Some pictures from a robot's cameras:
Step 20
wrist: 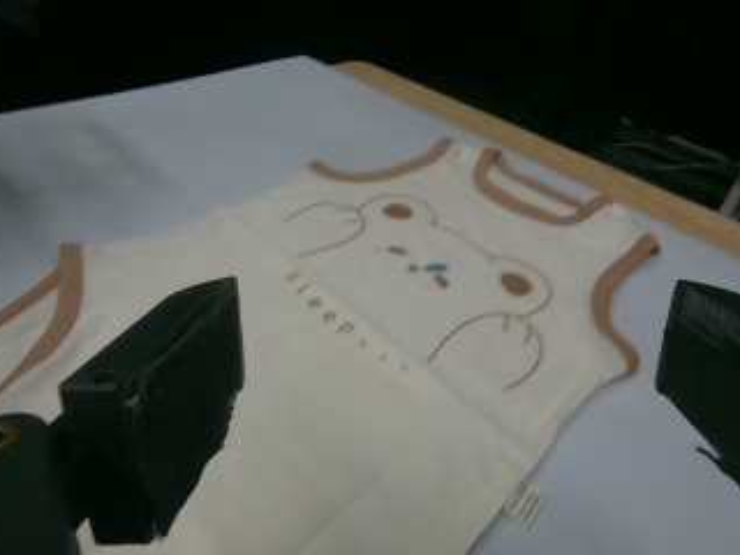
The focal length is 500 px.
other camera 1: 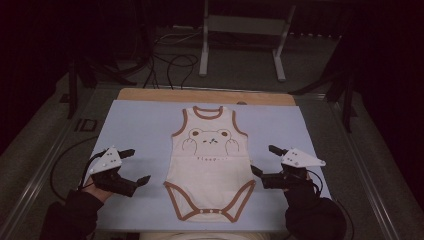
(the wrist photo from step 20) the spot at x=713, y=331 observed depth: 7.6 centimetres.
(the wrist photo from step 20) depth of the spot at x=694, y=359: 8.0 centimetres.
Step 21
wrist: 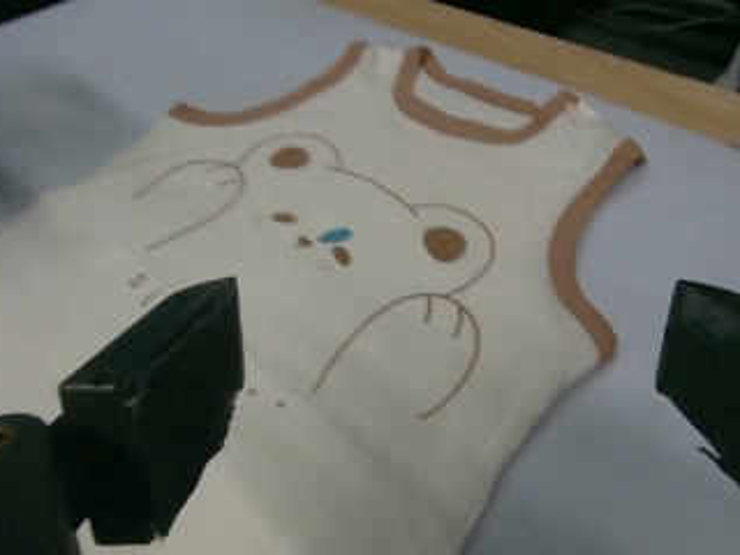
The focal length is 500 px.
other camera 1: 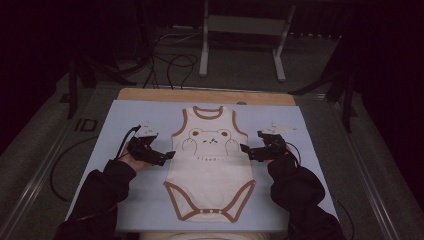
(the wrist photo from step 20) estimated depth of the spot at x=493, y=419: 24.5 centimetres.
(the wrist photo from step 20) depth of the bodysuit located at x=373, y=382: 26.1 centimetres.
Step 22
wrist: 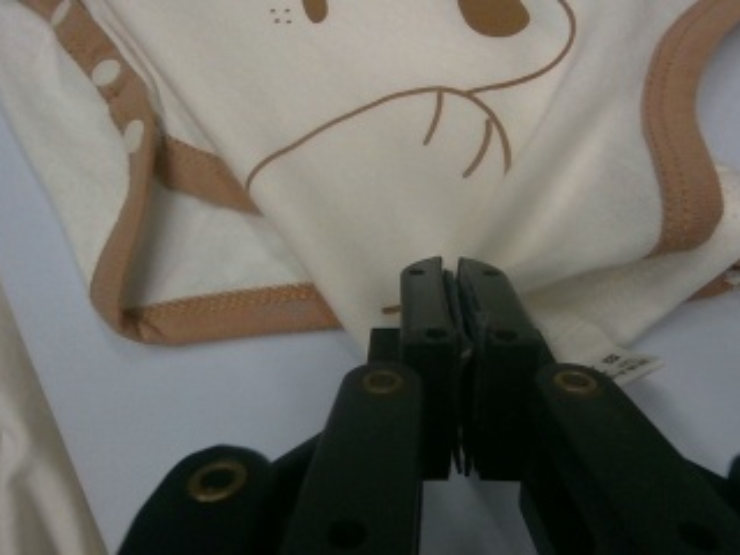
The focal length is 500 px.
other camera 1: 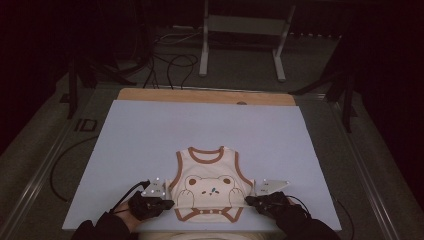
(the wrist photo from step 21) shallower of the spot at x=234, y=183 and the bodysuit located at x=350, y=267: The bodysuit located at x=350, y=267.
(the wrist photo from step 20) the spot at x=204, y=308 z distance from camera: 8.2 centimetres.
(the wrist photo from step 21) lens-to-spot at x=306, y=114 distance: 32.1 centimetres.
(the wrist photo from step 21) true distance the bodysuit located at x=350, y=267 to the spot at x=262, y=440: 8.6 centimetres.
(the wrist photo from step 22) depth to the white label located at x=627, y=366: 8.7 centimetres.
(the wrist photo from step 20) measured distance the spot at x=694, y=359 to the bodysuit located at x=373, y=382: 19.2 centimetres.
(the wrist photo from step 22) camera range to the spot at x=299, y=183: 12.3 centimetres.
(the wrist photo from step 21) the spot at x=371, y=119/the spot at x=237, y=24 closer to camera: The spot at x=371, y=119.
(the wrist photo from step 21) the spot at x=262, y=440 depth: 18.3 centimetres.
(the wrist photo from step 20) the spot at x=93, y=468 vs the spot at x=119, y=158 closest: The spot at x=93, y=468.
